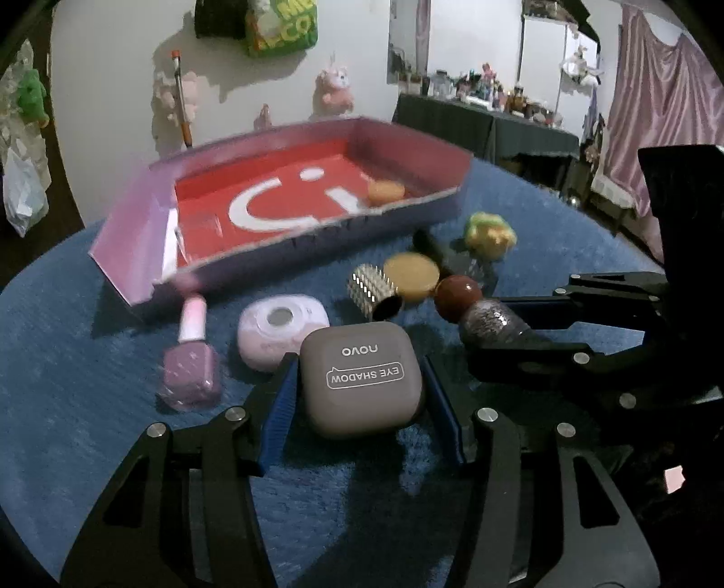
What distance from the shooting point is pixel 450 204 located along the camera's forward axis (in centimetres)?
24.2

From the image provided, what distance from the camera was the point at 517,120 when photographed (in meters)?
0.992

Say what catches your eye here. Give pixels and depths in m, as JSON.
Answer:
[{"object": "lilac case", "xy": [281, 326], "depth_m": 0.138}, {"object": "pink nail polish", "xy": [190, 358], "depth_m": 0.125}, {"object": "gold studded cap", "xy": [373, 290], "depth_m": 0.160}, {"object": "taupe eye shadow case", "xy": [362, 378], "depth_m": 0.103}, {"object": "orange disc", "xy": [385, 190], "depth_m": 0.267}, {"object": "red floor", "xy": [253, 192], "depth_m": 0.309}]

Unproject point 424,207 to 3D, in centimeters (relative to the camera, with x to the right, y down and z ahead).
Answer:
(5.5, -6.8, 22.4)

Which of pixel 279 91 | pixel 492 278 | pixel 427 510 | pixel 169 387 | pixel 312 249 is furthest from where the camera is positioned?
pixel 279 91

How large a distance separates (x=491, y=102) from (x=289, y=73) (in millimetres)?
1190

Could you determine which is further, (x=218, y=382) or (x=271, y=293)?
(x=271, y=293)

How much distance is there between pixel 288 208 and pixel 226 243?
78 mm

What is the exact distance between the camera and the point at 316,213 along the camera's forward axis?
0.269m

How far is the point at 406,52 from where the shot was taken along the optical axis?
45.50 inches

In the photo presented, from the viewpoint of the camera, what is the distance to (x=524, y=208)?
303 millimetres

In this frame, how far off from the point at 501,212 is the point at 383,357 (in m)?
0.264

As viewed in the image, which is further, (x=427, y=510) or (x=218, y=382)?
(x=218, y=382)

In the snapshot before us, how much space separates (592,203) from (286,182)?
3155mm

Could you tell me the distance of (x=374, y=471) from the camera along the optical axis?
0.349ft

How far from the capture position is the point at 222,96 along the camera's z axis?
92.7cm

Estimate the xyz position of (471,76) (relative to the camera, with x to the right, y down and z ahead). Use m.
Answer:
(0.713, -1.344, 1.288)

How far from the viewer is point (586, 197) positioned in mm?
1980
